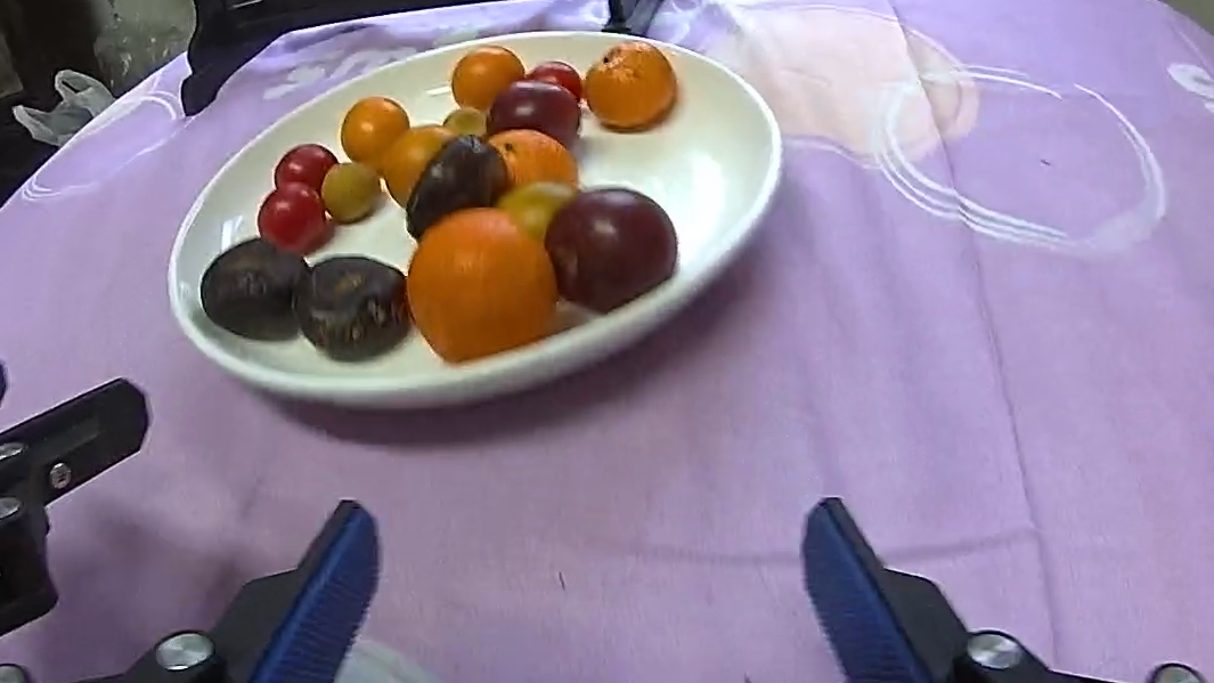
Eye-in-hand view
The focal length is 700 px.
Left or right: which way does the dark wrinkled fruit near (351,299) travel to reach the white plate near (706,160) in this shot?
Right.
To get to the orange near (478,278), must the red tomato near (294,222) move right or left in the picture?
Right.
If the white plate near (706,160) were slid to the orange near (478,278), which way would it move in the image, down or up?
Down.
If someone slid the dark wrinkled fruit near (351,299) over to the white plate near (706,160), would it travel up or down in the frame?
Up.
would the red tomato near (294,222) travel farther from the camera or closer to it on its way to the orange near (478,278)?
Closer.
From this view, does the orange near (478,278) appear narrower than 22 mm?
Nope.
